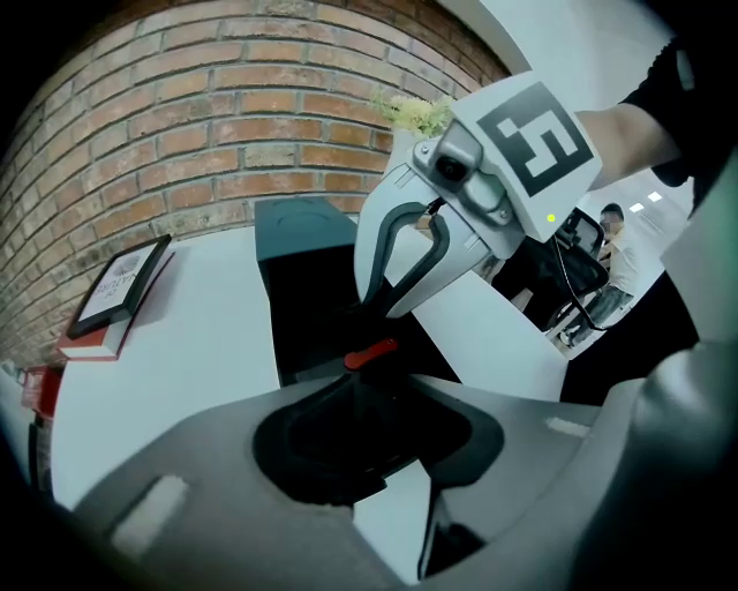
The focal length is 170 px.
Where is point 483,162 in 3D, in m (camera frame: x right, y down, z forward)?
(0.064, -0.075, 0.076)

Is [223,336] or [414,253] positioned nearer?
[223,336]

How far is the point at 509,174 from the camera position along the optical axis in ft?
0.226

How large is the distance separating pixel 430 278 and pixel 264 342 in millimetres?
184

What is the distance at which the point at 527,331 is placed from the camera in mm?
254

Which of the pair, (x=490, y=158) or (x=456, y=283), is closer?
(x=490, y=158)

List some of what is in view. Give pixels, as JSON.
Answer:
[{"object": "knife", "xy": [370, 354]}, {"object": "box", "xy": [306, 306]}]

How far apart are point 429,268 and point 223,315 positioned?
0.246 m

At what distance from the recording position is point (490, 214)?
96 mm

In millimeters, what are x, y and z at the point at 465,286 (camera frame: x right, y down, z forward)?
(182, -10, 320)

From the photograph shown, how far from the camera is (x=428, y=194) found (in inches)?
4.40

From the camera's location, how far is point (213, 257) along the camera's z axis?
25.8 centimetres

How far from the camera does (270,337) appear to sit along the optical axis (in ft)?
0.592

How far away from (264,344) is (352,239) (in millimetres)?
170

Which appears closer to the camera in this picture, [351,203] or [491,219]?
[491,219]

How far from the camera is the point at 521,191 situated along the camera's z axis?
0.070 m

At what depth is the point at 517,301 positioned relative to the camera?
0.898 metres
